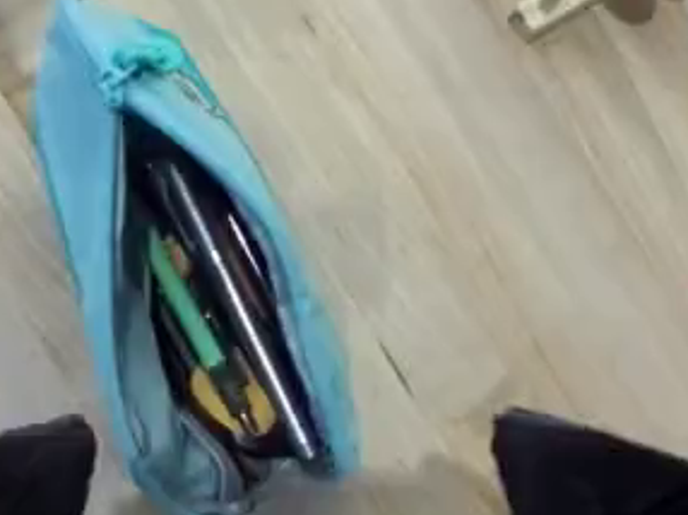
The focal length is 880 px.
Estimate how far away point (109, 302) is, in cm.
32.1
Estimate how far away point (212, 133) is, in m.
0.342
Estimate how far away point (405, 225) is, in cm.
42.6
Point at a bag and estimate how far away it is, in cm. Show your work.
Position in the image: (140, 145)
Edges: (128, 18), (255, 504)
Size in pixels = √((255 - 128)² + (504 - 18)²) = 502 px
True size ≈ 20.6 cm
Depth = focal length × true size / size in pixels = 880 × 20.6 / 502 = 36.1 cm
